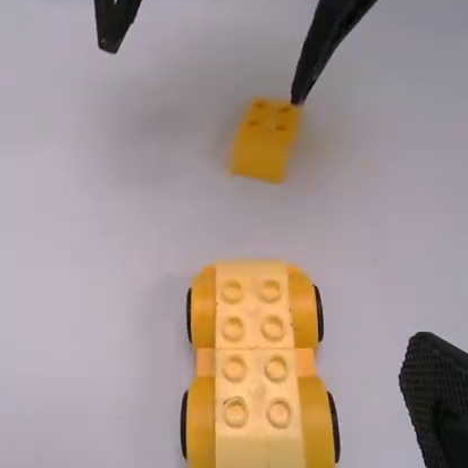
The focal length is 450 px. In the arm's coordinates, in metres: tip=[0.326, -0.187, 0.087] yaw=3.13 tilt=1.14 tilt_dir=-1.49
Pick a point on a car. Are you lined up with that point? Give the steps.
Car: pixel (260, 373)
Spot straight below the gripper: (234, 437)
Gap right in the picture ≈ 0.011 m
Gap up in the picture ≈ 0.022 m
Picture right, in the arm's axes = (cos(yaw), sin(yaw)) = (cos(3.13), sin(3.13)) = (-1.000, 0.012)
Picture up, in the arm's axes = (-sin(yaw), cos(yaw)) = (-0.012, -1.000)
Move = gap right * picture right + gap up * picture up = 0.011 * (-1.000, 0.012) + 0.022 * (-0.012, -1.000) = (-0.011, -0.022) m
Goal = tip + move = (0.326, -0.187) + (-0.011, -0.022) = (0.315, -0.209) m
Length of the move = sqrt((-0.011)^2 + (-0.022)^2) = 0.025 m
Lined up (within 0.02 m)? 0.025 >= 0.02, so no
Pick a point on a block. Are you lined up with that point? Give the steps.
Block: pixel (267, 141)
Spot straight below the gripper: (234, 437)
Gap right in the picture ≈ 0.028 m
Gap up in the picture ≈ 0.157 m
Picture right, in the arm's axes = (cos(yaw), sin(yaw)) = (cos(3.13), sin(3.13)) = (-1.000, 0.012)
Picture up, in the arm's axes = (-sin(yaw), cos(yaw)) = (-0.012, -1.000)
Move = gap right * picture right + gap up * picture up = 0.028 * (-1.000, 0.012) + 0.157 * (-0.012, -1.000) = (-0.030, -0.157) m
Goal = tip + move = (0.326, -0.187) + (-0.030, -0.157) = (0.296, -0.344) m
Length of the move = sqrt((-0.030)^2 + (-0.157)^2) = 0.160 m
Lined up (within 0.02 m)? 0.160 >= 0.02, so no
